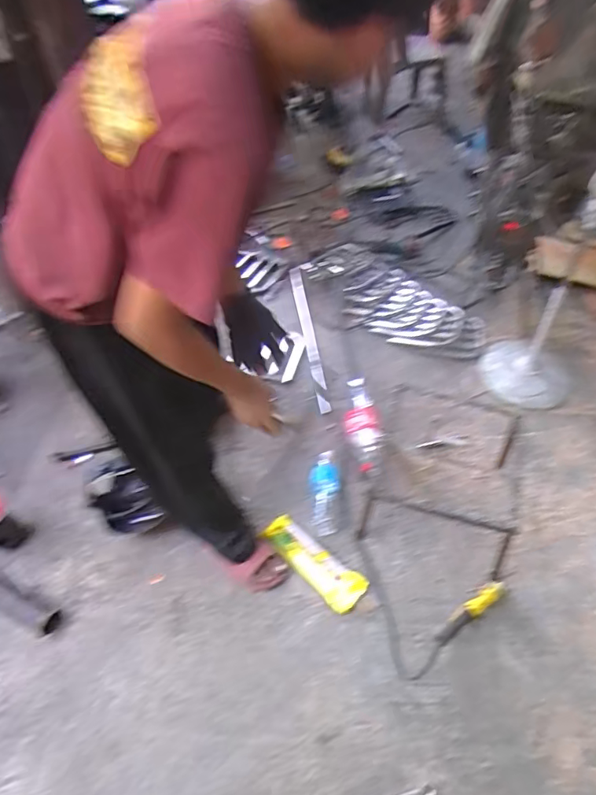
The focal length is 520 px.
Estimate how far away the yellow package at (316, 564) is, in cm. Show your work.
Opposite edges: (267, 526), (360, 601)
True size ≈ 32.5 cm
Size in pixels = sqrt((360 - 267)^2 + (601 - 526)^2) = 119 px
Distance = focal length * true size / size in pixels = 520 * 32.5 / 119 = 142.0 cm
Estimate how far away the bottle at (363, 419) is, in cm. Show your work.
Opposite edges: (348, 380), (374, 467)
True size ≈ 29.0 cm
Size in pixels = sqrt((374 - 348)^2 + (467 - 380)^2) = 91 px
Distance = focal length * true size / size in pixels = 520 * 29.0 / 91 = 165.7 cm
